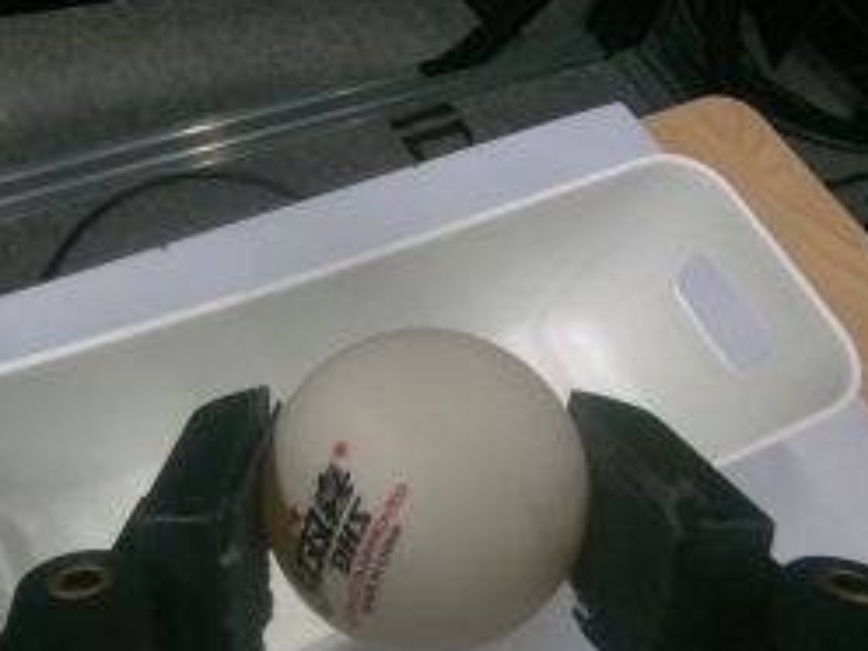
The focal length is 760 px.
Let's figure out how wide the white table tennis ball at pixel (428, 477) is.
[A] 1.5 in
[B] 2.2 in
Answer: A
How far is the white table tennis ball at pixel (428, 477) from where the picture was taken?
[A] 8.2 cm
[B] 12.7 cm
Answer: A
